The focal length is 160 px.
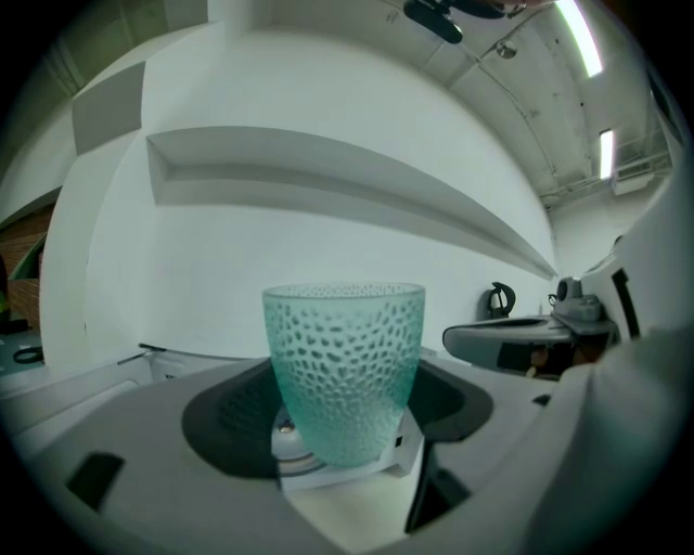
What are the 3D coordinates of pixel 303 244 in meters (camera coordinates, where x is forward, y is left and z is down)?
(0.449, 0.124, -0.094)

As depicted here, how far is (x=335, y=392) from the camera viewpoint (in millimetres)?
49

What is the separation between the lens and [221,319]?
1.165 ft

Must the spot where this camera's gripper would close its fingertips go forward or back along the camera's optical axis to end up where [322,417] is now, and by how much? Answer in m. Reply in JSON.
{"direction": "back", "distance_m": 0.058}

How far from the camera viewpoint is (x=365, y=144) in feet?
1.221

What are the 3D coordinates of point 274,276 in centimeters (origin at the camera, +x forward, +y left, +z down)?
(41.4, 19.1, -0.2)

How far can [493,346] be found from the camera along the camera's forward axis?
0.084 metres

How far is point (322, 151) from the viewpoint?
0.383 meters

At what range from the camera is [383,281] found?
0.522 meters

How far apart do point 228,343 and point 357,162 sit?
619mm

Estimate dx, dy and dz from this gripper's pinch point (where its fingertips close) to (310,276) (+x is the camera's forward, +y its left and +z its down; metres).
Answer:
(0.336, 0.108, -0.055)

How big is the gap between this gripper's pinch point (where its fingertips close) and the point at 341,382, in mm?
65

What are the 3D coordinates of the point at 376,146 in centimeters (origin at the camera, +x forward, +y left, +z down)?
(38.4, -8.4, -36.9)

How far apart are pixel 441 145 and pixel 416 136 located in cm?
15.3

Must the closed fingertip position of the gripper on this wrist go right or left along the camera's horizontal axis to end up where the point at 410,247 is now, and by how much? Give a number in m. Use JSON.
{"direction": "right", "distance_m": 0.227}

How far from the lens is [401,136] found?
0.431 metres

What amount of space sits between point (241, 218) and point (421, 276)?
62.3 centimetres

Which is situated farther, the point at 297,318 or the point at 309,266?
the point at 309,266

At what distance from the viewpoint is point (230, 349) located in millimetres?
353

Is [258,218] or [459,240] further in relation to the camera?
[459,240]

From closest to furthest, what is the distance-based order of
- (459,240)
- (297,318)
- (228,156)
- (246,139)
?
(297,318)
(246,139)
(228,156)
(459,240)

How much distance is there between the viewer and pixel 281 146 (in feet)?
1.167

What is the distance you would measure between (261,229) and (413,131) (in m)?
0.634

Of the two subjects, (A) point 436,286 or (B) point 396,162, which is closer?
(B) point 396,162

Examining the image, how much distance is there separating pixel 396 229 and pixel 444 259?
0.267 m

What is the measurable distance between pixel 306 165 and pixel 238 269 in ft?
1.207

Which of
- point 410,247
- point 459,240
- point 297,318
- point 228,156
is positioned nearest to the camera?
point 297,318
